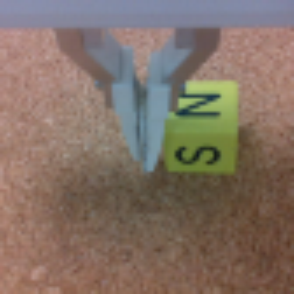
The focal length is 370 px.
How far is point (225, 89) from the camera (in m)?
0.179
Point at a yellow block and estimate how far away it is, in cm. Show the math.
Position in the image: (201, 134)
Edge pixels: (201, 82), (201, 169)
Size in pixels = 169 - 82 = 87 px
Physical size: about 4.3 cm
Distance = focal length * physical size / size in pixels = 370 * 4.3 / 87 = 18.3 cm
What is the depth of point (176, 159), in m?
0.183
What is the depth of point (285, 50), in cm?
23.9
